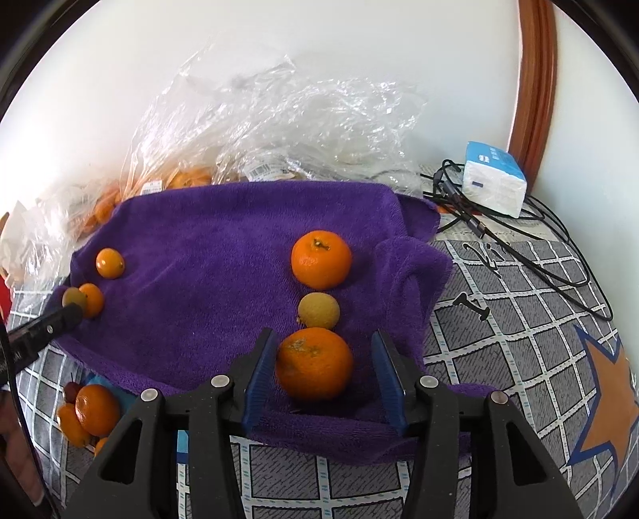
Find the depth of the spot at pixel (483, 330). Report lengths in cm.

About 14.0 cm.

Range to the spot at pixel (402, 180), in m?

About 0.272 m.

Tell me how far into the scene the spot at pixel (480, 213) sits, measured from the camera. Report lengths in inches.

About 9.9 in.

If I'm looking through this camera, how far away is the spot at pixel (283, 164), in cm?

About 25.6 cm.

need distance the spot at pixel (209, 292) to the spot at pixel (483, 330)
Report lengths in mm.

About 204 mm.

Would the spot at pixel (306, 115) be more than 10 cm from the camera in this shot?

Yes.

